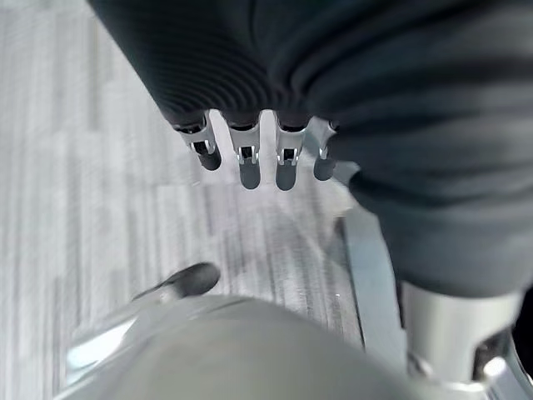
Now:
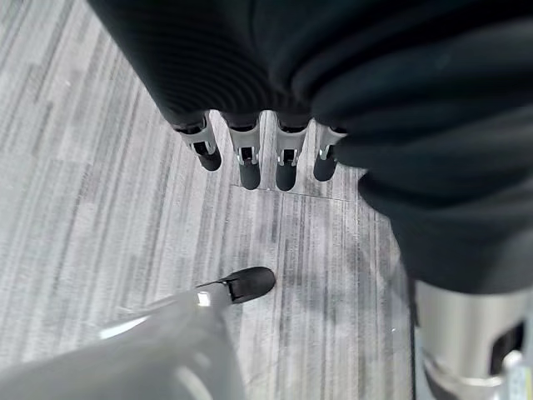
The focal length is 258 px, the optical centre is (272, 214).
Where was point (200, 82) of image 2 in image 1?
on the gripper
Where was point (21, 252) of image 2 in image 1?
out of view
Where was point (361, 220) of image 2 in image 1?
[294, 200]
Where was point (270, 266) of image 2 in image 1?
[212, 259]
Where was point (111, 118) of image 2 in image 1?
[1, 131]
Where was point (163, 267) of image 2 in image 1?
[94, 283]
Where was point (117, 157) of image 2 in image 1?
[17, 173]
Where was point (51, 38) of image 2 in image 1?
out of view
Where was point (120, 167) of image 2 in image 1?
[22, 185]
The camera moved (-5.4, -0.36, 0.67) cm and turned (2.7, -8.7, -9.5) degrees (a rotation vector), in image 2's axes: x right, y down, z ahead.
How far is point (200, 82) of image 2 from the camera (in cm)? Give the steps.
Match in image 1: it moves with the camera, so can't triangulate
Depth ~ 6.5 cm
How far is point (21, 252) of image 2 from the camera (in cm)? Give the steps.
Match in image 1: out of view, so can't triangulate
Depth ~ 45.6 cm
